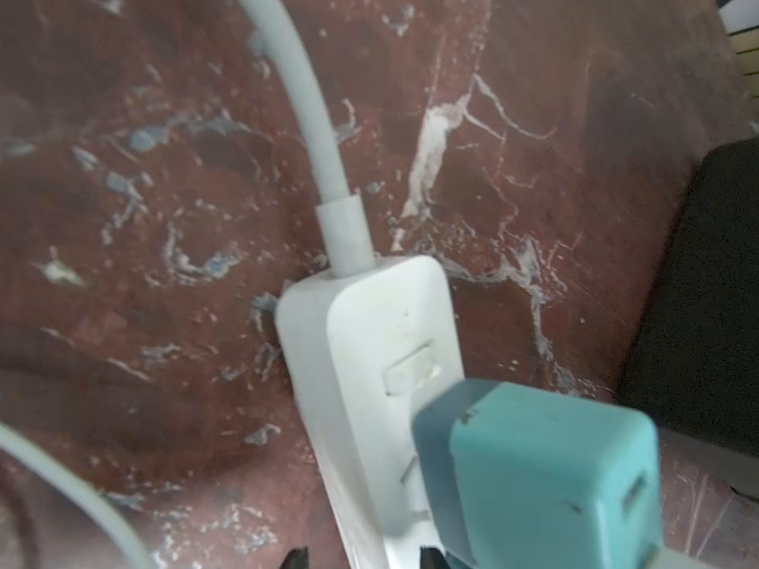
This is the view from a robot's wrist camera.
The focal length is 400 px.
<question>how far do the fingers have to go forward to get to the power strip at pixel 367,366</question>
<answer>1.8 cm</answer>
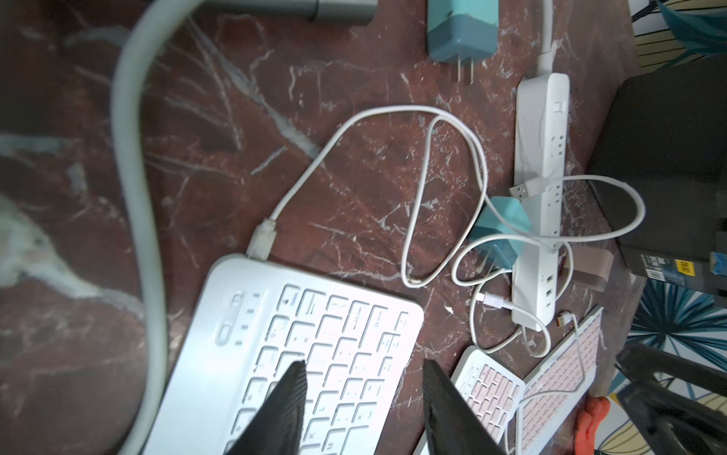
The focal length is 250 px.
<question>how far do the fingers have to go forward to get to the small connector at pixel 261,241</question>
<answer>4.8 cm</answer>
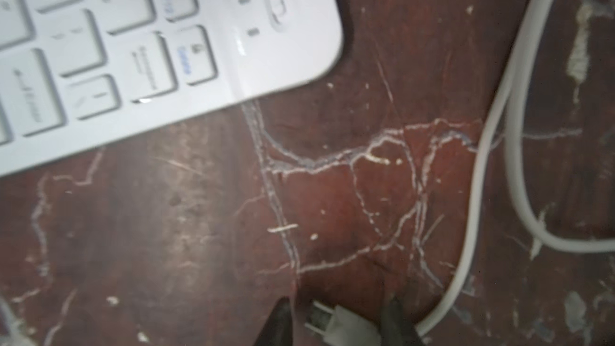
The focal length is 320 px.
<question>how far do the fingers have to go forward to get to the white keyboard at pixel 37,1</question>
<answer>2.9 cm</answer>
